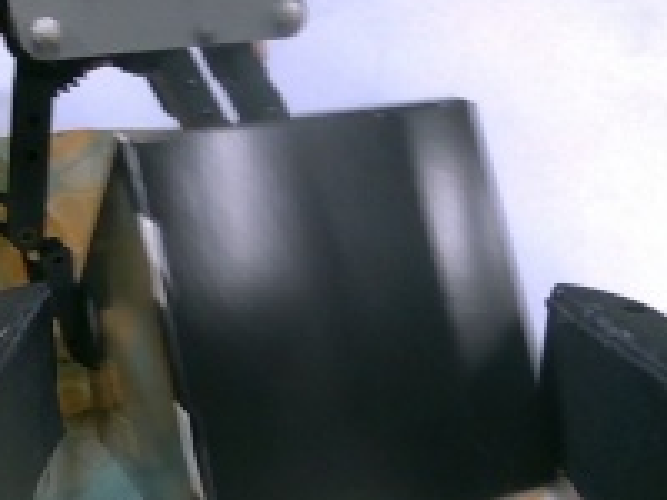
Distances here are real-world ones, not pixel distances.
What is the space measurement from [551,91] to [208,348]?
37.6 centimetres

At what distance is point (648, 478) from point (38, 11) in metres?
0.145

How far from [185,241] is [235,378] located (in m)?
0.020

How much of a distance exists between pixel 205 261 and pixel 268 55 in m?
0.391

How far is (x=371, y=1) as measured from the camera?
1.645 ft

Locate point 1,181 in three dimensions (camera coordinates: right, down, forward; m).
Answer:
(-0.137, -0.029, 0.285)

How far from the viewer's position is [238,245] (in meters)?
0.100

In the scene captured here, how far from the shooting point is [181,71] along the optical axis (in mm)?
211

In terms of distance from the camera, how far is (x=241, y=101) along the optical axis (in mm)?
228

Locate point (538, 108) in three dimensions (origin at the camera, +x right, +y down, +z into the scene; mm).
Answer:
(111, -78, 422)

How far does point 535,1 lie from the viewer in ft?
1.641

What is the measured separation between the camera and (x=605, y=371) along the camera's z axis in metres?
0.091

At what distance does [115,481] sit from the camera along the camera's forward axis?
258mm

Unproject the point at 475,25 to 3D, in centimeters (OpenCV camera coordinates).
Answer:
(8.7, -14.2, 48.1)

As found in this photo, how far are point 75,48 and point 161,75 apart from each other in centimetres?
4.8

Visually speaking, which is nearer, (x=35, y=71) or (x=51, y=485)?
(x=35, y=71)

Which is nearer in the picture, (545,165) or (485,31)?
(545,165)

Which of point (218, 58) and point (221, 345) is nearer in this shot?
point (221, 345)

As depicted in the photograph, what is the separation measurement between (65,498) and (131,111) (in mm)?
239

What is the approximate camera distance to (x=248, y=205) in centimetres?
10.1

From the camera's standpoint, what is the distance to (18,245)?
0.198 meters

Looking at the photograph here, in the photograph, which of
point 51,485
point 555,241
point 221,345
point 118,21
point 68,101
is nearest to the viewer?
point 221,345

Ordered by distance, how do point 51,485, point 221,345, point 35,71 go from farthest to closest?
point 51,485 → point 35,71 → point 221,345
